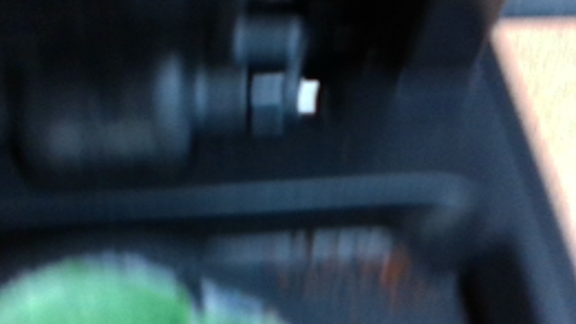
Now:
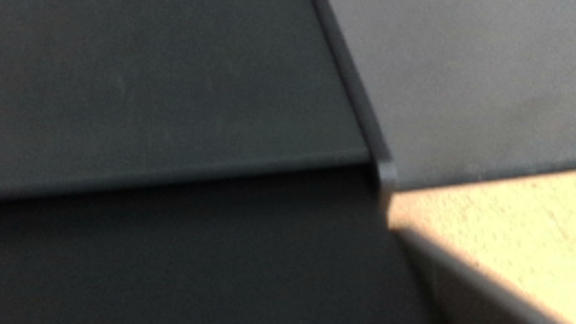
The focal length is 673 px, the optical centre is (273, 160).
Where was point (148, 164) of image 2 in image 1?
out of view
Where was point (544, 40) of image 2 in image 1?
out of view
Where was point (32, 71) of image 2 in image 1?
out of view
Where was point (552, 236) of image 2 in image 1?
[574, 88]
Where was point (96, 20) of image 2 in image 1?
out of view
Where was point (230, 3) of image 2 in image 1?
out of view
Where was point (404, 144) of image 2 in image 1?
out of view
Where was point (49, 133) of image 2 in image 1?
out of view
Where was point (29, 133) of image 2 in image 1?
out of view
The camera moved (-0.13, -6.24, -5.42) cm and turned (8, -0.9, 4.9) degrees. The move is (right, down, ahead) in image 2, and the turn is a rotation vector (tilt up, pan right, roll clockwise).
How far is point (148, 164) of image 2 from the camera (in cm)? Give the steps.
Same point in image 1: out of view, so can't triangulate
Depth by eye ≈ 16.5 cm
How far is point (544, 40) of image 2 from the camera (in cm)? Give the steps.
Same point in image 1: out of view, so can't triangulate
Depth by eye ≈ 51.7 cm
